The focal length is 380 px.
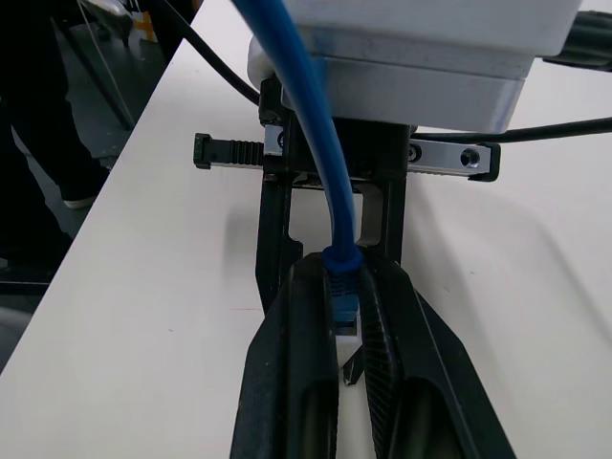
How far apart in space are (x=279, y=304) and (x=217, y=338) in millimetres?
90

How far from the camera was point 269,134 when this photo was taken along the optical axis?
11.5cm

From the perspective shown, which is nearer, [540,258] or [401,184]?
[401,184]

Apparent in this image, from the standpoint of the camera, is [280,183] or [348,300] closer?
[348,300]

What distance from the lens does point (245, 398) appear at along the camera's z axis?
60 mm

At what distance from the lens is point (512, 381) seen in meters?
0.15

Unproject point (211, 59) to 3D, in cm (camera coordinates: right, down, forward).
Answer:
(-4.3, -8.1, 17.6)

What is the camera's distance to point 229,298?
0.539ft

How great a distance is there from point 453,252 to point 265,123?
11.8 centimetres

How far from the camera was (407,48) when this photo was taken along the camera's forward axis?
0.06 meters

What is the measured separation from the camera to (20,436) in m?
0.13

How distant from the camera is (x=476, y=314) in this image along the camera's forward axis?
16.6 cm

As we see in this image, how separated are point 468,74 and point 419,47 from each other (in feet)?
0.03

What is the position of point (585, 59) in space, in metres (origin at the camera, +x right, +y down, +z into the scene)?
(0.055, -0.033, 0.072)

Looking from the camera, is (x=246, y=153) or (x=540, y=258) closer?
(x=246, y=153)

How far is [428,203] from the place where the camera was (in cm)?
20.5

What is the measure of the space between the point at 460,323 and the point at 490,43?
0.13m

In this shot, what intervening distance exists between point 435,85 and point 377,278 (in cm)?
3.8

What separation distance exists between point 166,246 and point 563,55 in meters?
0.16

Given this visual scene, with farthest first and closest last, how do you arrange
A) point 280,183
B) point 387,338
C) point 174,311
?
point 174,311, point 280,183, point 387,338

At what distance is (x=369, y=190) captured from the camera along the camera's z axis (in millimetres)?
124

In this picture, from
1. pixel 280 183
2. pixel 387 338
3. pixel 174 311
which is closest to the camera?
pixel 387 338

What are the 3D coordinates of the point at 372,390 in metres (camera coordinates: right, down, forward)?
(0.014, 0.031, 0.073)
